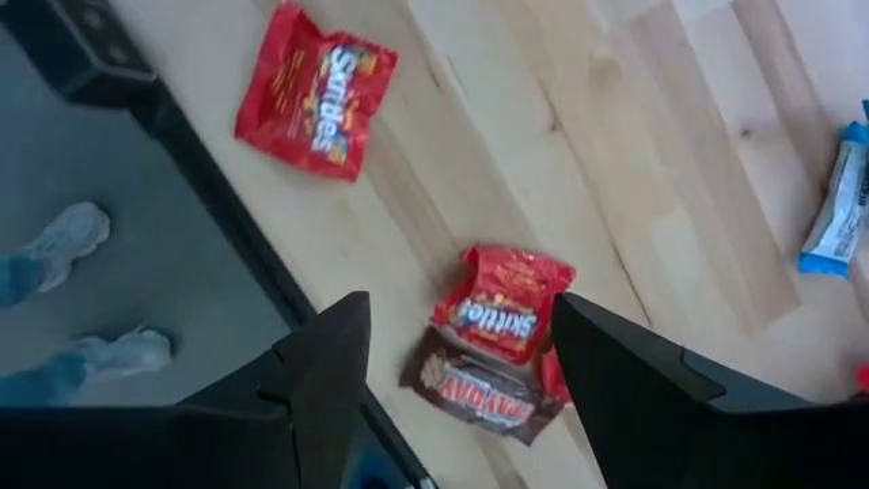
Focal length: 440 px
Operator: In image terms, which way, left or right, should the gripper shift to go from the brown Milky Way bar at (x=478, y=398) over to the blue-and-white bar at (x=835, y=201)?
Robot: right
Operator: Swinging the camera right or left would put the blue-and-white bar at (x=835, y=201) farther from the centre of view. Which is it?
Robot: left
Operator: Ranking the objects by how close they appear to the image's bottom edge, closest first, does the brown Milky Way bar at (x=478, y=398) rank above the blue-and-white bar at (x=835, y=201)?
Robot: yes
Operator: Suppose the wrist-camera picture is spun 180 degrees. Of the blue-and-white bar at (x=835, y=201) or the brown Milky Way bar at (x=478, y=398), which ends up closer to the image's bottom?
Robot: the blue-and-white bar
